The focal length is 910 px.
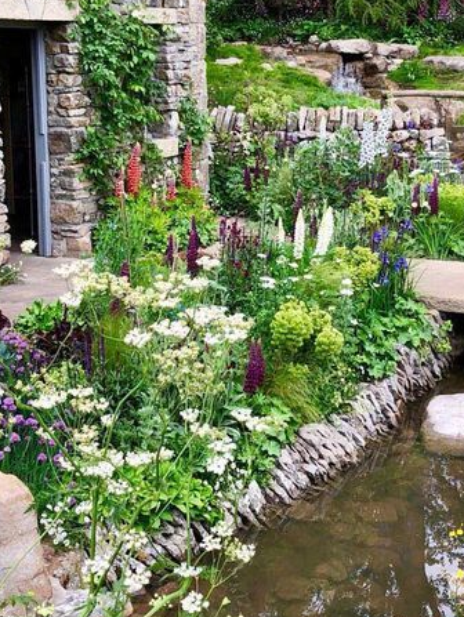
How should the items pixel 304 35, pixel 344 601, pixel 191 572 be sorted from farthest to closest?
1. pixel 304 35
2. pixel 344 601
3. pixel 191 572

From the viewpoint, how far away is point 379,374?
6907 mm

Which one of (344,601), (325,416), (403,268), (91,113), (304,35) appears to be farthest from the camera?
(304,35)

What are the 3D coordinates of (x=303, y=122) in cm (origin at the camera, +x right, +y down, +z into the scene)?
(93, -243, 1159)

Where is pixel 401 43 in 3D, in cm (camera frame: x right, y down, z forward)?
(309, -483, 1599)

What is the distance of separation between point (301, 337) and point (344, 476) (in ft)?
3.20

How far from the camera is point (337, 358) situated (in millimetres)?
6592

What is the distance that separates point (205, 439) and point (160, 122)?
18.2ft

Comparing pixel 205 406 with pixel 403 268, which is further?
pixel 403 268

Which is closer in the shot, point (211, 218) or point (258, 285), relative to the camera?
point (258, 285)

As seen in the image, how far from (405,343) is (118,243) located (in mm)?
2458

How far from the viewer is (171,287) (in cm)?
363

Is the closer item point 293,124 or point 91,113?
point 91,113

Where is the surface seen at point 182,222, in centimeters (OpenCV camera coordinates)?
(-49, -88, 917)

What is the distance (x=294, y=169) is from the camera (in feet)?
31.6

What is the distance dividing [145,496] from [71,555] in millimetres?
451

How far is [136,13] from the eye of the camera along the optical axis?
30.9 ft

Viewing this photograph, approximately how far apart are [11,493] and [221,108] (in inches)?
352

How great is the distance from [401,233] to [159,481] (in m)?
4.97

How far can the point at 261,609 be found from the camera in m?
4.83

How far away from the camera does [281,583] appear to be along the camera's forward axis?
5030mm

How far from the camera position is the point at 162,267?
6.23 metres

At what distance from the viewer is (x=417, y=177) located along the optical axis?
9790 millimetres
